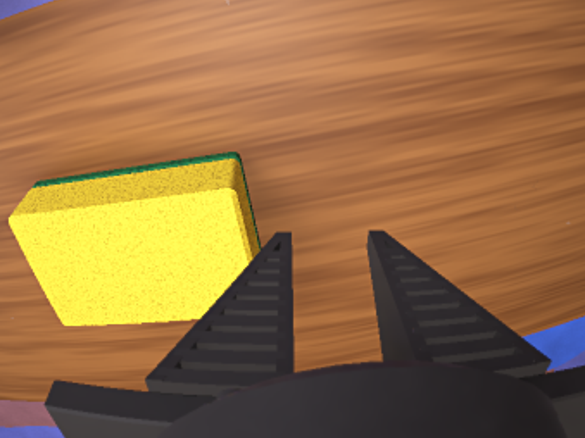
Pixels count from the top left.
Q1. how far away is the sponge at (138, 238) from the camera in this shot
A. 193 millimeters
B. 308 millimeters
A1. A

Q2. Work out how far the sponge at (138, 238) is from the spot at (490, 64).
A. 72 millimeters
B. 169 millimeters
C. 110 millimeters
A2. B

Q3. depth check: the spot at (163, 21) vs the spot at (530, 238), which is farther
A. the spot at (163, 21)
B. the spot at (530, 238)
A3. B

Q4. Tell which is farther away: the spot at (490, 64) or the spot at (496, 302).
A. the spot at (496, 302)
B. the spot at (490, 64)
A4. A

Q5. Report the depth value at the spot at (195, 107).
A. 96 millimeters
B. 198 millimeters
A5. B

